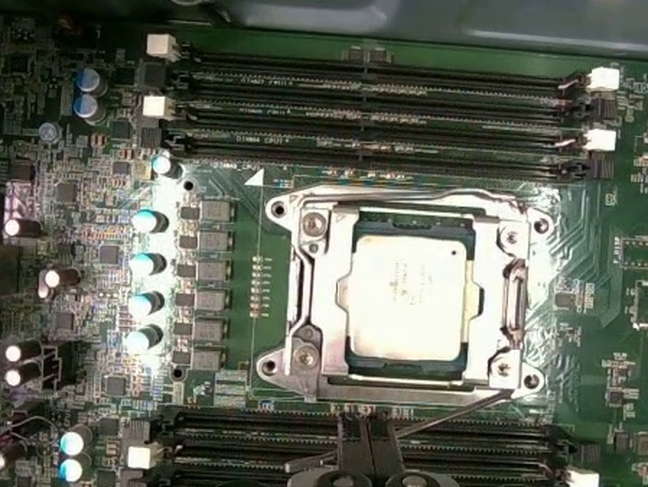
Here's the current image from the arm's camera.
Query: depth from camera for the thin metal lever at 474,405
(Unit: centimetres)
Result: 20.6cm
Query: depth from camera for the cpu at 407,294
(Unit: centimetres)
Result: 19.9cm
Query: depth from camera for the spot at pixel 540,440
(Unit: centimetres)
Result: 20.2cm
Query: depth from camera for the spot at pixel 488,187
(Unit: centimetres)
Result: 20.6cm
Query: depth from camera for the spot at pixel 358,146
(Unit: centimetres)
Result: 20.5cm
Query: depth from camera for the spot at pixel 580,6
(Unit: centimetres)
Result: 17.2cm
